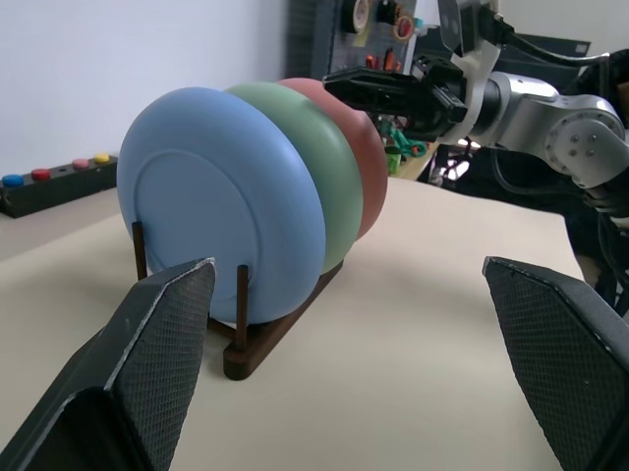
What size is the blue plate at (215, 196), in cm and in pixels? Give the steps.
Physical span ≈ 16.1 cm
Edge pixels: (161, 98), (282, 315)
Span in pixels = √((282 − 161)² + (315 − 98)²) = 248 px
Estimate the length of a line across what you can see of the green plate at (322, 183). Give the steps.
Physical span ≈ 13.0 cm
Edge pixels: (269, 83), (353, 240)
Span in pixels = √((353 − 269)² + (240 − 83)²) = 178 px
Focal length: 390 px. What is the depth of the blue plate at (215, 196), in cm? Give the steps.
Distance = focal length × physical span / span in pixels = 390 × 16.1 / 248 = 25.3 cm
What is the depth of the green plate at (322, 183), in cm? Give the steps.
Distance = focal length × physical span / span in pixels = 390 × 13.0 / 178 = 28.5 cm
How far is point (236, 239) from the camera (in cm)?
24.8
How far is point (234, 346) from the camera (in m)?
0.279
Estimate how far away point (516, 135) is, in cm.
31.0
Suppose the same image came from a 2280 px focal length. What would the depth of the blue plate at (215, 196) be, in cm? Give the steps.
Distance = focal length × physical span / span in pixels = 2280 × 16.1 / 248 = 148.0 cm
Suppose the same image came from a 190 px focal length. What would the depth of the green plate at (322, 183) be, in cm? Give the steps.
Distance = focal length × physical span / span in pixels = 190 × 13.0 / 178 = 13.9 cm
